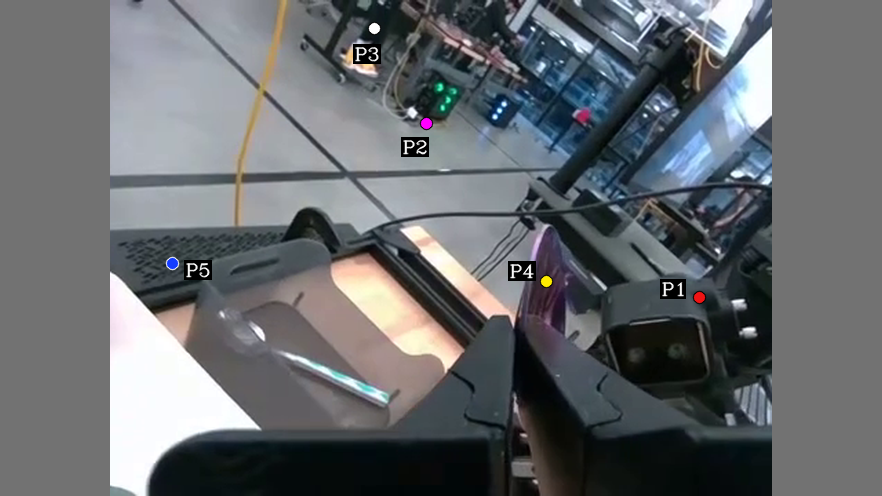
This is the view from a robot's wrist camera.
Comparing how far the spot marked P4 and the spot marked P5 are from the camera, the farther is the spot marked P5.
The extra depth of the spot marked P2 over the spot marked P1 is 453cm.
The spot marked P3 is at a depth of 435cm.
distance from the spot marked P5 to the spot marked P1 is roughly 83cm
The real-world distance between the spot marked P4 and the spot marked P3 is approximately 478cm.
